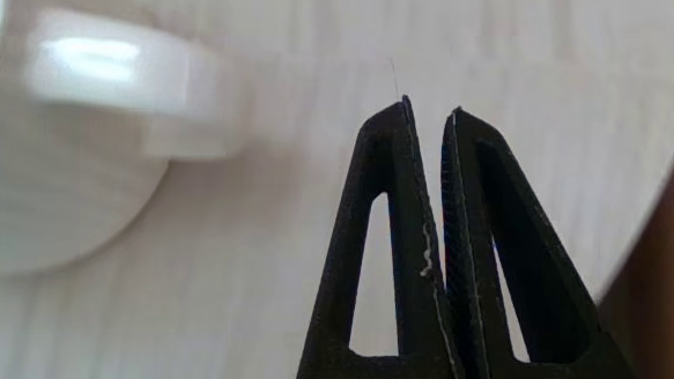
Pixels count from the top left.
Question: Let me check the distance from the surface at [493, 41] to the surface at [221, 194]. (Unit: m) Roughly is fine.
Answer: 0.09 metres.

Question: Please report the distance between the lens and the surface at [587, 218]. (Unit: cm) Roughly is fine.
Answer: 20 centimetres.

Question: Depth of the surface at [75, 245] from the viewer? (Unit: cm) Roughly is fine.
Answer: 21 centimetres.

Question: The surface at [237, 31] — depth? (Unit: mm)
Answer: 225 millimetres.

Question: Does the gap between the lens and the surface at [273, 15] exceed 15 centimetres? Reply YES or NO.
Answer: YES.

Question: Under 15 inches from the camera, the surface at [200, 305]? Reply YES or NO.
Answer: YES.

